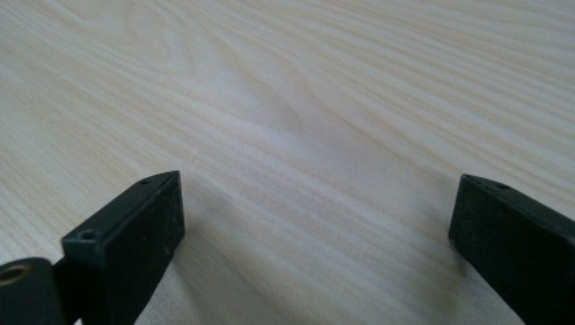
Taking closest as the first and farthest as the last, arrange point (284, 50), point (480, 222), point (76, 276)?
point (76, 276) < point (480, 222) < point (284, 50)

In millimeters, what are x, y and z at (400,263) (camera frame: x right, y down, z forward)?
(37, 33, 95)

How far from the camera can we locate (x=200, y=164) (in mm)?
112

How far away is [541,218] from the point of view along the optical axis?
0.196 feet

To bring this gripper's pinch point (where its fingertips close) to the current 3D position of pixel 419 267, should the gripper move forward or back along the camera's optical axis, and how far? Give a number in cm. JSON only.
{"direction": "back", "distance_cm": 1.8}

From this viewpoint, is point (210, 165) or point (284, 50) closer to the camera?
point (210, 165)

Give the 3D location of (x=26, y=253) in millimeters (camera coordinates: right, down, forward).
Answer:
(-86, 30, 96)

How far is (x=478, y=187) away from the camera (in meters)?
0.075

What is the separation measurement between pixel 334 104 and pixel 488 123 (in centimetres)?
6.4

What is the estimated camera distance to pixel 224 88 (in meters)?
0.129

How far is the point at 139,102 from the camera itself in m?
0.126

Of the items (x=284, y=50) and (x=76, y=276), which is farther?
(x=284, y=50)

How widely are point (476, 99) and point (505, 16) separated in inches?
2.48

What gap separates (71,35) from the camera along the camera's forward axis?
0.144 meters

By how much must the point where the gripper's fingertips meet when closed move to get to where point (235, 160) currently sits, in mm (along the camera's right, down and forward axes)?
(-29, -7, 1)

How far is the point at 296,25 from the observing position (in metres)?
0.149

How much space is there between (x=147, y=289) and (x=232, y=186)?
0.048m

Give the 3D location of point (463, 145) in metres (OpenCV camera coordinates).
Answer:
(0.070, -0.007, 0.116)

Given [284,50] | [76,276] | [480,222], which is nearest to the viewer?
[76,276]

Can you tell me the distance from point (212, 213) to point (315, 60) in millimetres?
84

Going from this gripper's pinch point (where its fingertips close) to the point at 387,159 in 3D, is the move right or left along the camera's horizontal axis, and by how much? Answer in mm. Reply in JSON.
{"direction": "right", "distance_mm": 30}

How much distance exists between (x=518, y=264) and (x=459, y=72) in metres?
0.099

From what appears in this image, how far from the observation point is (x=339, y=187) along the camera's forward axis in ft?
0.353

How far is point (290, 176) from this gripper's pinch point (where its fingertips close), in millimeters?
8

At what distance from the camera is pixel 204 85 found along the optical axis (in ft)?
0.427

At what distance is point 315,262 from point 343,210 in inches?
0.81
